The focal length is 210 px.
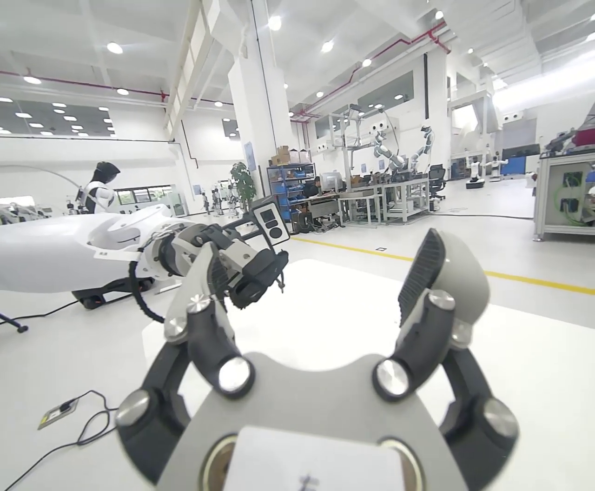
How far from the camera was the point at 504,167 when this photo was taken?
6.00m

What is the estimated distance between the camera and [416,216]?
4240 millimetres

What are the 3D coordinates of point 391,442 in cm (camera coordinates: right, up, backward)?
(1.8, -4.9, -4.8)

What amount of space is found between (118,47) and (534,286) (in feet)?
26.60

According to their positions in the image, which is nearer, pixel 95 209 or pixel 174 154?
pixel 95 209

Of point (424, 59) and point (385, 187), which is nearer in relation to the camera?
point (385, 187)

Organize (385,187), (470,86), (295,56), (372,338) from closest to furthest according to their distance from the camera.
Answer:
(372,338), (385,187), (295,56), (470,86)

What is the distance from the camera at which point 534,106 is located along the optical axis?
5334mm

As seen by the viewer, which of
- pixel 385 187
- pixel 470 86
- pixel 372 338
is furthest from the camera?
pixel 470 86

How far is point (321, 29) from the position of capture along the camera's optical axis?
4735 millimetres

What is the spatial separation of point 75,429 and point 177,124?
25.751ft

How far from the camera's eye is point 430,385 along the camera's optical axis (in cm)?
31.4

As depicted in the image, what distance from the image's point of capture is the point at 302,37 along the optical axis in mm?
4825

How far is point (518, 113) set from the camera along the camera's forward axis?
5.50 meters

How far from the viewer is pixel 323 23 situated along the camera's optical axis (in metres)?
4.56

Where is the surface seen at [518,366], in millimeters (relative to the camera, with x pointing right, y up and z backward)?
(319, -214, -324)

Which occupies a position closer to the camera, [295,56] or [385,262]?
[385,262]

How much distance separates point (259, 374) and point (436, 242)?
80mm

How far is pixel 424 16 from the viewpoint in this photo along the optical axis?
15.037 feet

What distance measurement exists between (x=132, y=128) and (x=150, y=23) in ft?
11.01

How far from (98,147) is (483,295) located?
895.0cm

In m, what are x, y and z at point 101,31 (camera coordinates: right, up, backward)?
(-4.345, 4.010, -4.153)

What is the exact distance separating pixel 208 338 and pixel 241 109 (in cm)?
516.1
